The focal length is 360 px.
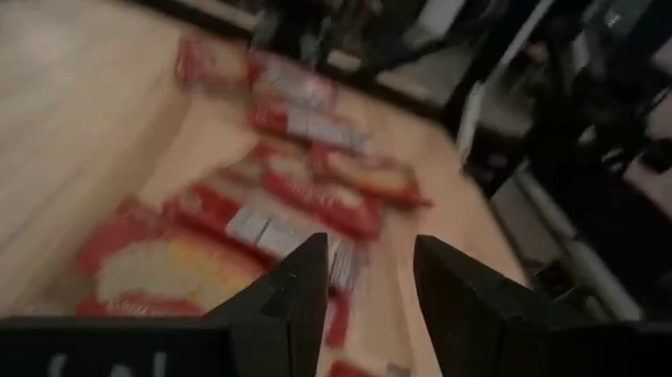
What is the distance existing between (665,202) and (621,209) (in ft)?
1.048

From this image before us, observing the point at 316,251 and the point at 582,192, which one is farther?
the point at 582,192

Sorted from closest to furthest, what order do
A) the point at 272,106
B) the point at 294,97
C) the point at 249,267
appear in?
the point at 249,267 < the point at 272,106 < the point at 294,97

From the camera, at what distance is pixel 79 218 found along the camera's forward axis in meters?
0.272

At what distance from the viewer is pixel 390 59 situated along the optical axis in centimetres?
68.2

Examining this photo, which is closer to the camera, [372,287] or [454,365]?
[454,365]

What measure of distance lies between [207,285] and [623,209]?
3040mm

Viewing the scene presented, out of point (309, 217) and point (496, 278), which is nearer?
point (496, 278)

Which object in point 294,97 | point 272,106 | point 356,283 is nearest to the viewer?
point 356,283

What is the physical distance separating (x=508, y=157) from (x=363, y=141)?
1.503 ft

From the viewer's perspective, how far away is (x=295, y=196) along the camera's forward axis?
1.172ft

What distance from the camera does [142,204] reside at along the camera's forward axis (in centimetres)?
27.4

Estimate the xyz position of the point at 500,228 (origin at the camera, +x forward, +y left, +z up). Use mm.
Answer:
(530, -248, -60)

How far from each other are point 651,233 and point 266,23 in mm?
2770

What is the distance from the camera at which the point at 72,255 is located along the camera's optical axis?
0.250 m

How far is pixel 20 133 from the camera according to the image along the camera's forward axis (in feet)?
1.008

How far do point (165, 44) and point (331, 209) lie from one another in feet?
1.262

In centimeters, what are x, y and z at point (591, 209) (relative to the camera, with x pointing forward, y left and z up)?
(265.6, -194.5, -15.9)

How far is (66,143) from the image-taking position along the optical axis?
0.321 m

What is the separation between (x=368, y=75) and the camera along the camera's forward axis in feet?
2.296

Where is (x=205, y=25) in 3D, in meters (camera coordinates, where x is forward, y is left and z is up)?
(0.632, 0.232, 0.289)

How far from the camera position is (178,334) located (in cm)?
3.4

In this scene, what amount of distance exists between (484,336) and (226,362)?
4.8 cm
